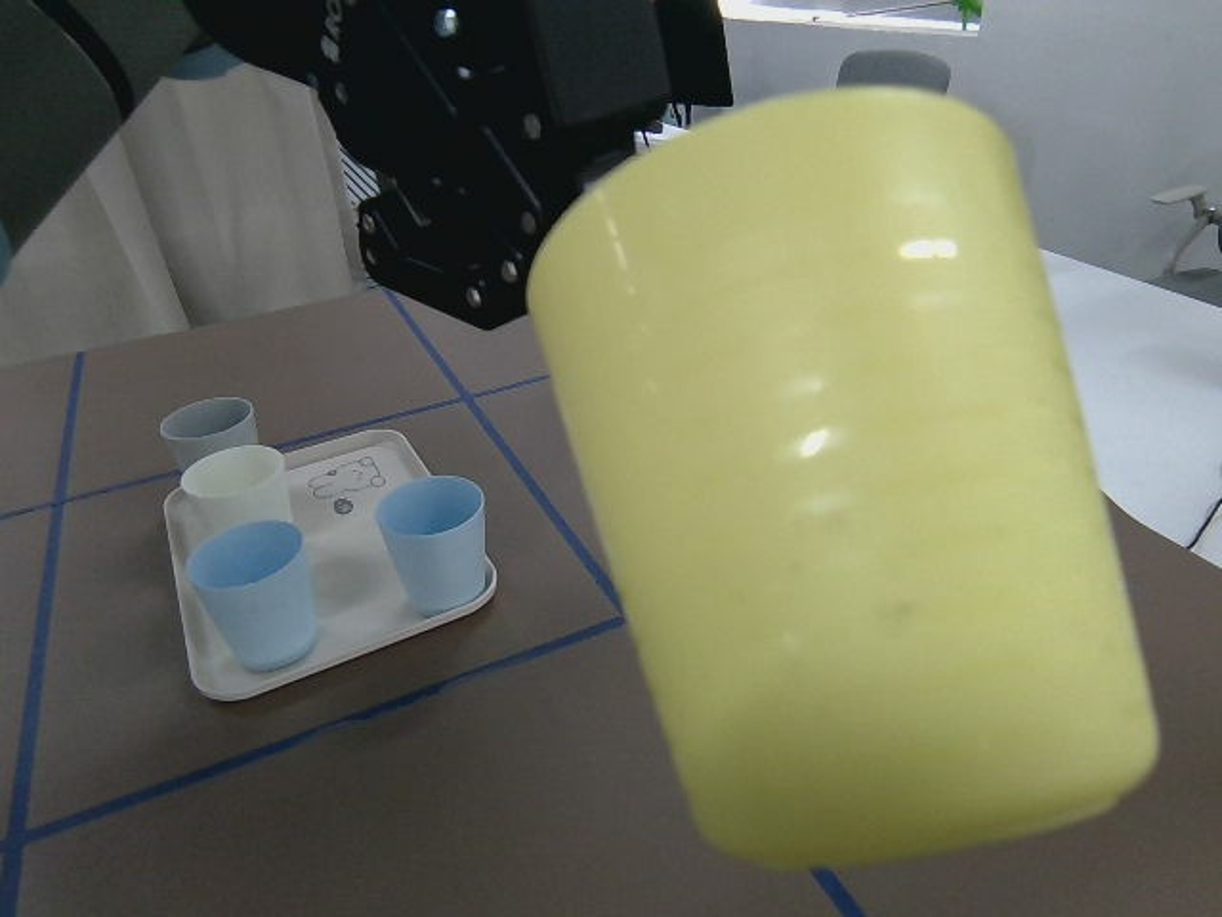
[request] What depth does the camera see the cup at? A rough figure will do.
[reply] 12cm
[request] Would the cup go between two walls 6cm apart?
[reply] no
